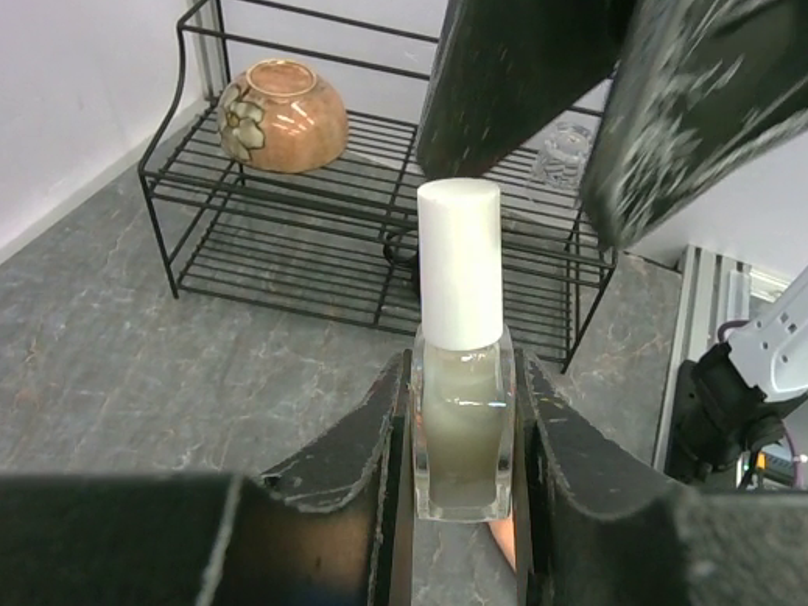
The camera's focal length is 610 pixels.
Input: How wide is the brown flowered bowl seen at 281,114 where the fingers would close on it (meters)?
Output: roughly 0.119 meters
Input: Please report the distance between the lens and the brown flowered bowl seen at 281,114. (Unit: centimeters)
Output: roughly 56.4 centimeters
